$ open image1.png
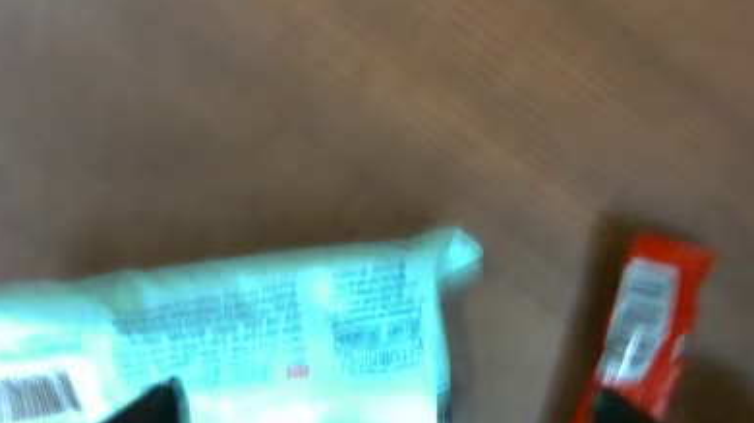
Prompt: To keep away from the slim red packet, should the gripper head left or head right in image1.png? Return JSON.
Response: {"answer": "left"}

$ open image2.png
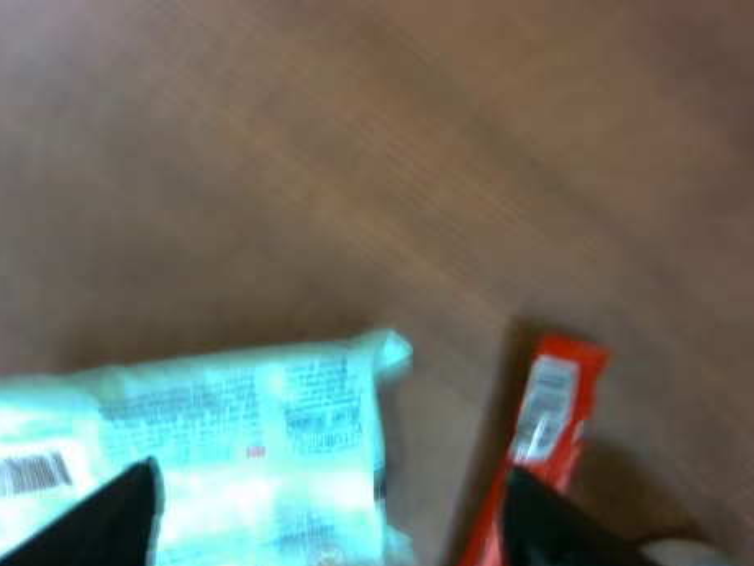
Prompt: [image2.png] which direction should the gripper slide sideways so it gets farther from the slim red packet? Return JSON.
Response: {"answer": "left"}

